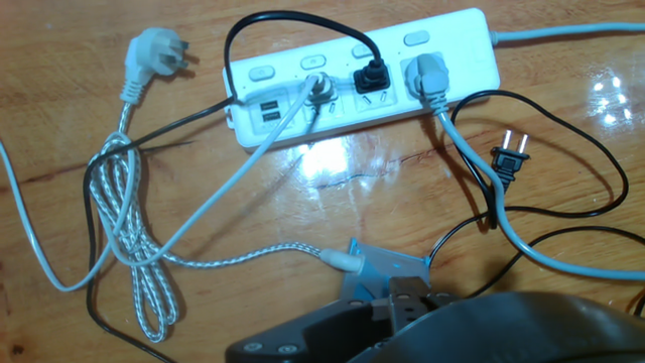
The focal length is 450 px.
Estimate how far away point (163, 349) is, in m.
0.38
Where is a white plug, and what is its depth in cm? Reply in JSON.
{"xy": [155, 50], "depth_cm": 36.6}
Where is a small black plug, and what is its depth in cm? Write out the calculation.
Location: (509, 159)
Endpoints: (494, 148), (520, 166)
Span in pixels = sqrt((520 - 494)^2 + (166 - 148)^2) = 32 px
Actual span: about 2.5 cm
Depth = focal length * actual span / span in pixels = 450 * 2.5 / 32 = 35.2 cm
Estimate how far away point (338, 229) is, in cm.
38.7
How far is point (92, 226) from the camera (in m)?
0.38
